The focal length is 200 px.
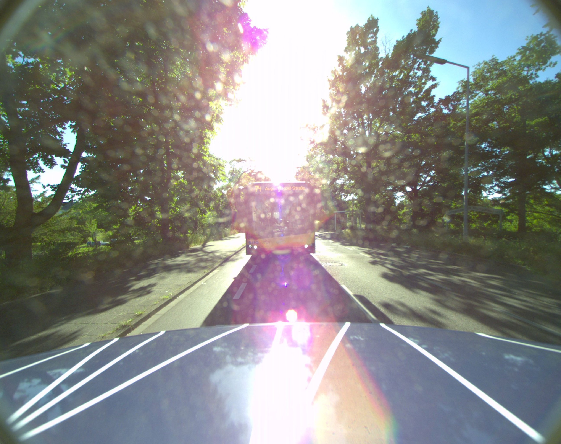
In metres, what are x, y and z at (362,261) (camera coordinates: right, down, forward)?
(3.23, 1.49, 7.91)

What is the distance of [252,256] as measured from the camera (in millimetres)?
7000

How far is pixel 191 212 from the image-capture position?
13205mm

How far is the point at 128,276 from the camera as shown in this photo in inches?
227

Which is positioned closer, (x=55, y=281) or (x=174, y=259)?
(x=55, y=281)

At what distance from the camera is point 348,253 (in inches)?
384

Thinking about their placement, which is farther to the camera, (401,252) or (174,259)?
(401,252)

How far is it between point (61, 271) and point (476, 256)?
1335 cm

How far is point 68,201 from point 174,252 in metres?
4.00

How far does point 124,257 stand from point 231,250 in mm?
4692

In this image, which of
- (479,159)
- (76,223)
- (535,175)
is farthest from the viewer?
(479,159)

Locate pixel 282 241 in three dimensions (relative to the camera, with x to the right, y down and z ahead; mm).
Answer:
(37, 604, 6906)

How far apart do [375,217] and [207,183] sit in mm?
29362

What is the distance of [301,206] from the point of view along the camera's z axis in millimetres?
7166

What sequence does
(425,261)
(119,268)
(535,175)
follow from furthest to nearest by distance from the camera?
(535,175) > (425,261) > (119,268)

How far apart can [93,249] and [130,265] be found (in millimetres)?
1401

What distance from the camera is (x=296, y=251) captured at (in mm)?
6891

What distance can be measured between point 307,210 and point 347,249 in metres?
5.23

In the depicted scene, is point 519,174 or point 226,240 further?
point 226,240

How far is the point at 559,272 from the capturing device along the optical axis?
4.91 metres

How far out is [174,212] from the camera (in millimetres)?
13760

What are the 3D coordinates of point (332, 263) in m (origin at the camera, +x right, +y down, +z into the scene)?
(1.92, 1.50, 7.45)

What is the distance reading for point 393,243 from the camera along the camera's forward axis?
1233 cm
